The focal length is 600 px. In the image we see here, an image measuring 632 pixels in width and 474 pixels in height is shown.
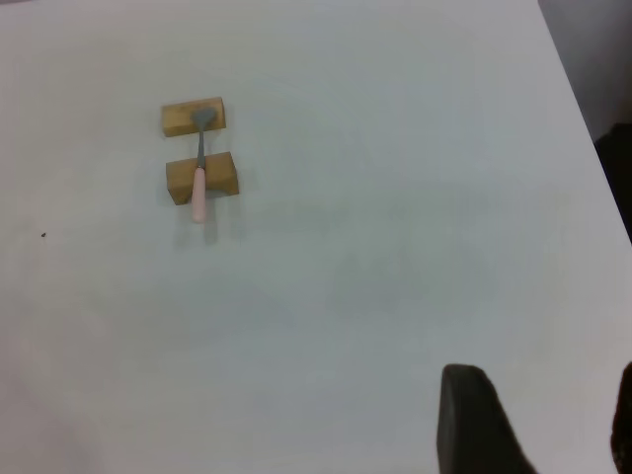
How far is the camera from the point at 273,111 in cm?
62.8

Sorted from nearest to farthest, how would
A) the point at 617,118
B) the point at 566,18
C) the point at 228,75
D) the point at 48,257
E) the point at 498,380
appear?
the point at 498,380 → the point at 48,257 → the point at 228,75 → the point at 566,18 → the point at 617,118

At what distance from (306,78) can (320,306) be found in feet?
0.872

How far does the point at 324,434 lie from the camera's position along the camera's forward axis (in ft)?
1.529

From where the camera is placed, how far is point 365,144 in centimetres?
60.0

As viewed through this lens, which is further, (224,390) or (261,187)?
(261,187)

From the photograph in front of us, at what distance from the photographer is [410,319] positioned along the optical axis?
0.509m

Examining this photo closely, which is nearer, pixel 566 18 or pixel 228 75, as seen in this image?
pixel 228 75

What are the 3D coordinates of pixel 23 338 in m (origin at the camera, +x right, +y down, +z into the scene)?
(-0.246, 0.082, 0.518)

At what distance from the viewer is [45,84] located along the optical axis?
662 millimetres

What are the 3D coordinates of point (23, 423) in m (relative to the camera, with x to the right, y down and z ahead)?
(-0.229, 0.144, 0.482)

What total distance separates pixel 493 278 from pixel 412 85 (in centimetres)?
23.3

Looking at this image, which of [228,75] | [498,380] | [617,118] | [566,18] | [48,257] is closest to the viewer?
[498,380]

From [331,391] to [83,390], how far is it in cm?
20.2

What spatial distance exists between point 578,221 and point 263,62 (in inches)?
14.28

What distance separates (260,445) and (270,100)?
1.154 feet

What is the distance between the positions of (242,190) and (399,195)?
0.495 feet

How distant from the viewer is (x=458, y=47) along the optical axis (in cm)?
65.7

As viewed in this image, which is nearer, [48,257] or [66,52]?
[48,257]

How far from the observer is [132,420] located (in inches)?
18.88

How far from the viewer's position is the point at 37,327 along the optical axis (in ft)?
1.714

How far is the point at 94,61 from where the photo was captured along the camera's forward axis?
26.60 inches

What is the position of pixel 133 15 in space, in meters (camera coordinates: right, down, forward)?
(-0.207, -0.266, 0.709)
